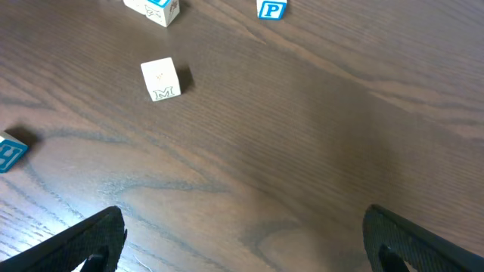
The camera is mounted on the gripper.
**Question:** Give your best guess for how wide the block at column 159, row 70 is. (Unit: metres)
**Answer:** 0.030

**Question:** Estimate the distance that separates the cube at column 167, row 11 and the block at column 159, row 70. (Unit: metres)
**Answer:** 0.081

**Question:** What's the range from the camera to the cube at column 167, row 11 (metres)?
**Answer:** 0.270

